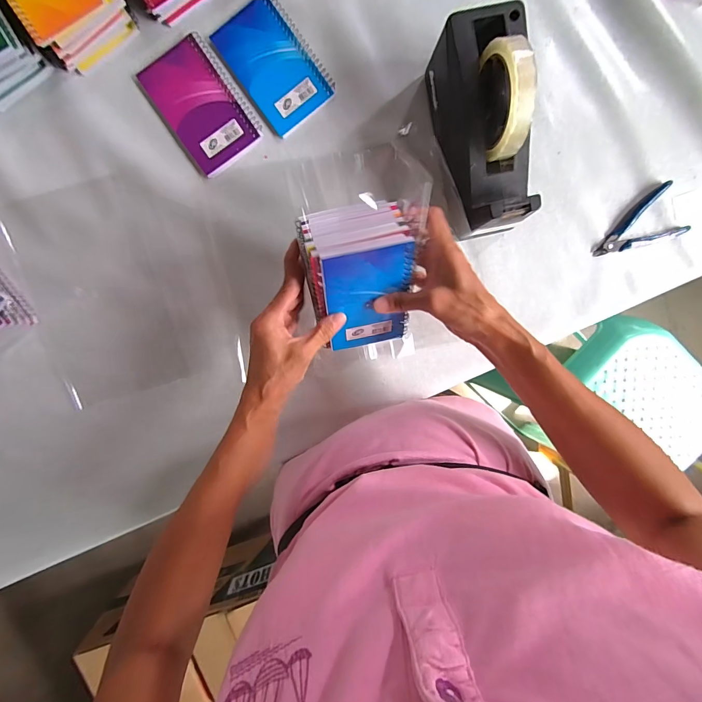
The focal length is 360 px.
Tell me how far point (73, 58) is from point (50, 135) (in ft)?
0.282

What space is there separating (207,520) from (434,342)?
32.6 cm

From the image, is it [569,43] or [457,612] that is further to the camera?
[569,43]

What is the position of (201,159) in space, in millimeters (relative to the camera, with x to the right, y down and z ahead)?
(-178, -228, 432)

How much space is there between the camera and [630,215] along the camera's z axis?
46.5cm

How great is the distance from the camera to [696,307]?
1445 mm

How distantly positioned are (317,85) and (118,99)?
231 millimetres

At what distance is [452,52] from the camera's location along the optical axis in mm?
361

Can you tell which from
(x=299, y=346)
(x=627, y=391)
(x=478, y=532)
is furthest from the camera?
(x=627, y=391)

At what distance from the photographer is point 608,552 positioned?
17.4cm

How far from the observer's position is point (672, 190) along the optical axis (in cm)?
47.1

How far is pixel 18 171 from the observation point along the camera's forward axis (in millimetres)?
418

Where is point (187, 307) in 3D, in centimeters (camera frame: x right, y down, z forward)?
(-20.3, -5.4, 45.1)

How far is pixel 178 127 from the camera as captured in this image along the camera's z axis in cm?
42.5

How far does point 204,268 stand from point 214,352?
0.105 metres

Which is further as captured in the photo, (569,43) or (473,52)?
(569,43)

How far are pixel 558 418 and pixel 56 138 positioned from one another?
613 mm

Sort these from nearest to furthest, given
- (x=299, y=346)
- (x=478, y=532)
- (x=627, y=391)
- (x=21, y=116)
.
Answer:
(x=478, y=532)
(x=299, y=346)
(x=21, y=116)
(x=627, y=391)

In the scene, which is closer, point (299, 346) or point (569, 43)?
point (299, 346)

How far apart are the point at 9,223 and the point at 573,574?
2.047 ft

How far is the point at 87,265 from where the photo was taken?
0.435m

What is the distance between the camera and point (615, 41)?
445 millimetres

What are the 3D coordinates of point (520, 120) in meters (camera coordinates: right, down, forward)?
(0.158, -0.215, 0.338)
